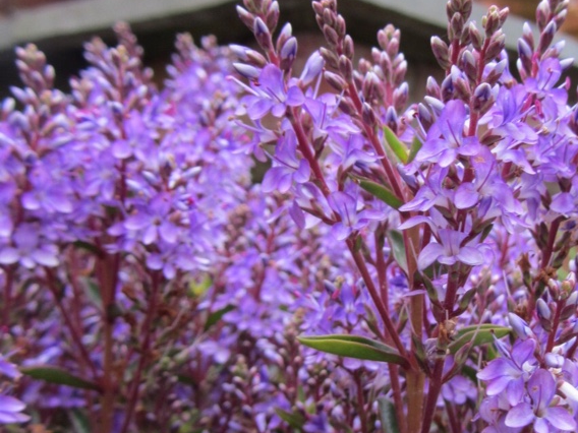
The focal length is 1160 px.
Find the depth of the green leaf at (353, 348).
33.6 cm from the camera.
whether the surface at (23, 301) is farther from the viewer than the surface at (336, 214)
yes
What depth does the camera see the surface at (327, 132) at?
Looks like 33.4 cm.
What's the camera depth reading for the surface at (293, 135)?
It's 33.1 cm away.
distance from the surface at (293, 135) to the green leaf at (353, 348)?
It's about 6.3 cm.
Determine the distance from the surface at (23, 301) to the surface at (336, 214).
13.4 cm
